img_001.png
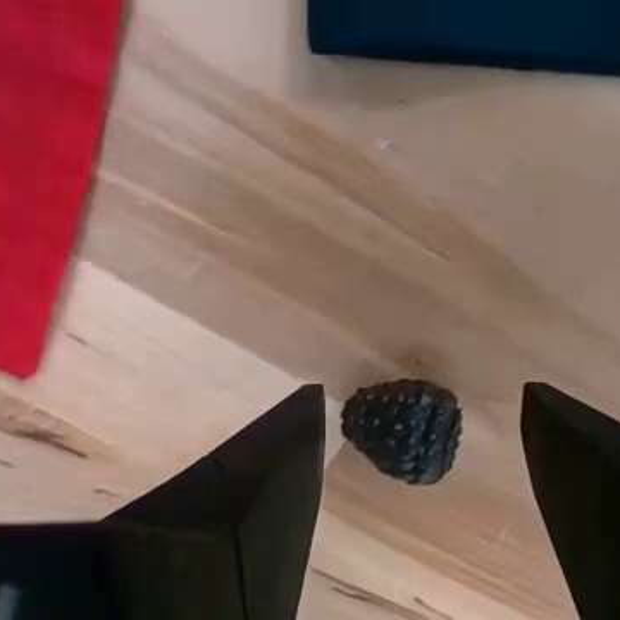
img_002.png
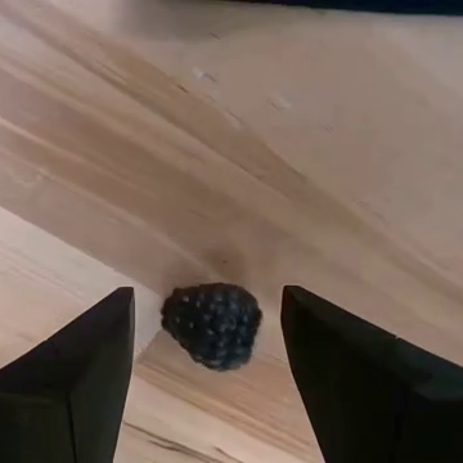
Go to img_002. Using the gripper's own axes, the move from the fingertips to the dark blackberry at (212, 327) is zero centimetres left, one centimetre down and zero centimetres forward.
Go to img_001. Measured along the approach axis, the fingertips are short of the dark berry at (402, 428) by one centimetre.
